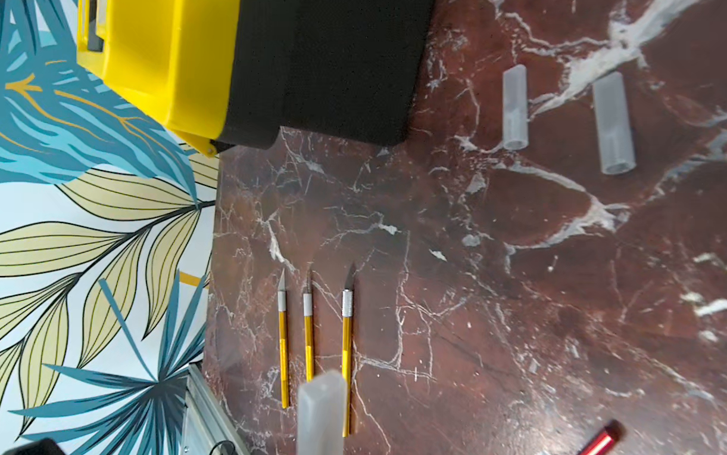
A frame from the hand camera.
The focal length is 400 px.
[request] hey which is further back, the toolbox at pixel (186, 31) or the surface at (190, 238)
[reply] That's the surface at (190, 238).
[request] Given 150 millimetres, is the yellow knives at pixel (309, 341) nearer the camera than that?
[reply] No.
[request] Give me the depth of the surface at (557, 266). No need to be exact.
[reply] Approximately 199 millimetres.
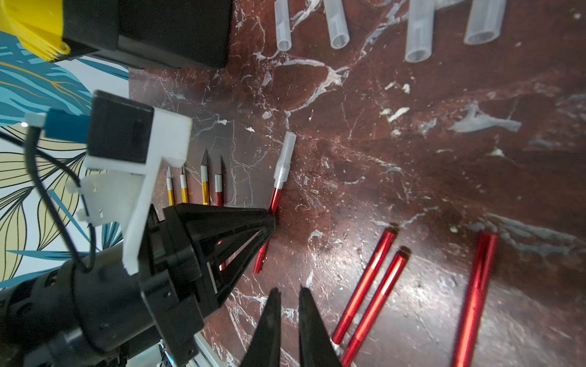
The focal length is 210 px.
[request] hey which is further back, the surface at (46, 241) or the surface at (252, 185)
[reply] That's the surface at (46, 241).
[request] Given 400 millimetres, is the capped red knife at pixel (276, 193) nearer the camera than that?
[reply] Yes.
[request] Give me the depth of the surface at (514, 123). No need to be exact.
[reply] Approximately 98 millimetres.
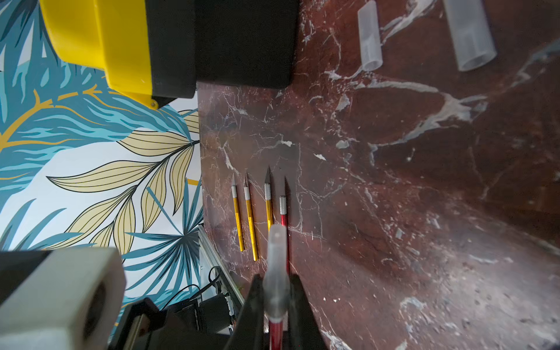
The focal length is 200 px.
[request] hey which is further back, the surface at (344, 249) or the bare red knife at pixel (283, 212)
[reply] That's the bare red knife at pixel (283, 212).
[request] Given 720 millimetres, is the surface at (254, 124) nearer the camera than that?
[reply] Yes.
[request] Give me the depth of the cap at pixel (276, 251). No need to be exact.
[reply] Approximately 92 millimetres.
